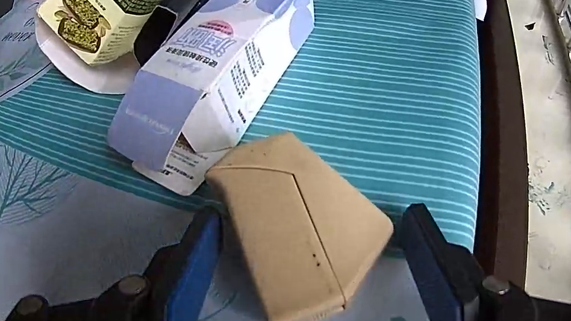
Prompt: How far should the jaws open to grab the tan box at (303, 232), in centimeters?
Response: around 3.9 cm

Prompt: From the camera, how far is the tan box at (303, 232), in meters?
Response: around 0.100 m

